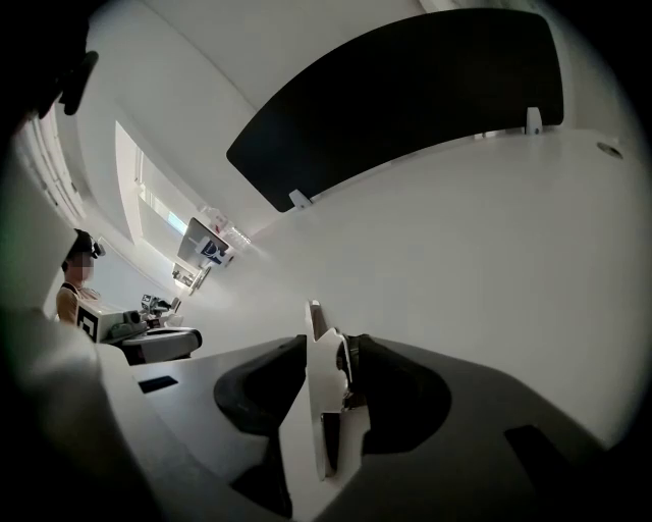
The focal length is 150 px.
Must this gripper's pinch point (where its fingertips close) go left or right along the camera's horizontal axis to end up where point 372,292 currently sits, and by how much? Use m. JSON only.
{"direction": "right", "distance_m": 0.056}

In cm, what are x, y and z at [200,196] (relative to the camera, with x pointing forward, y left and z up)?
(51.9, 54.7, 27.1)

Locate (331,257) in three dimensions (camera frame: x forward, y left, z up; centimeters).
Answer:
(24.3, -0.5, 0.4)

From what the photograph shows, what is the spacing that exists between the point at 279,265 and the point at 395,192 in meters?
0.27

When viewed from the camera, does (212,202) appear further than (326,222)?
Yes

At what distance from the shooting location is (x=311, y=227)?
1.124 ft

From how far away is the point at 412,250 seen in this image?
0.17m

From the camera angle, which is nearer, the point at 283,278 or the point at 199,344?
the point at 199,344

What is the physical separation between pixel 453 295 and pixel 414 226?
4.09 inches

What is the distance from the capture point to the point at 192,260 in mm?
964

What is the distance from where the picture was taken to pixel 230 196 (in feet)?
1.63

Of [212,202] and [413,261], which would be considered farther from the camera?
[212,202]

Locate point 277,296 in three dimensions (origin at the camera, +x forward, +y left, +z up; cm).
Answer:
(26.2, 9.0, -6.5)

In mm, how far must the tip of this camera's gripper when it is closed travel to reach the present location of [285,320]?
126

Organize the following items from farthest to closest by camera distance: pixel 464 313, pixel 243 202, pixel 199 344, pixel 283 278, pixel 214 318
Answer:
pixel 243 202 > pixel 214 318 > pixel 283 278 > pixel 199 344 > pixel 464 313

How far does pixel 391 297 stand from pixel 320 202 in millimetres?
328

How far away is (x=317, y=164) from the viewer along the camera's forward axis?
0.33 metres

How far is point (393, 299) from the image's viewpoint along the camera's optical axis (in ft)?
0.49

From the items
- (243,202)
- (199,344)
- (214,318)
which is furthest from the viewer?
(243,202)

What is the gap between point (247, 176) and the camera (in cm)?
37.8

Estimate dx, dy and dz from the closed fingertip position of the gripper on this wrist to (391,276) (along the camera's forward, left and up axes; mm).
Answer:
(58, -78, 34)

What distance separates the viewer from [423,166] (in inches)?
9.99

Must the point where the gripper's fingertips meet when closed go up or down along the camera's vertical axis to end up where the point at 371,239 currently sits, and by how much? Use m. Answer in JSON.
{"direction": "up", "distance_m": 0.083}

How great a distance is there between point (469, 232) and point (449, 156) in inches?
8.60

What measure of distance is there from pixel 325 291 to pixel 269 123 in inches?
14.68

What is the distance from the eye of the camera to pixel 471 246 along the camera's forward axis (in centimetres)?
12.7
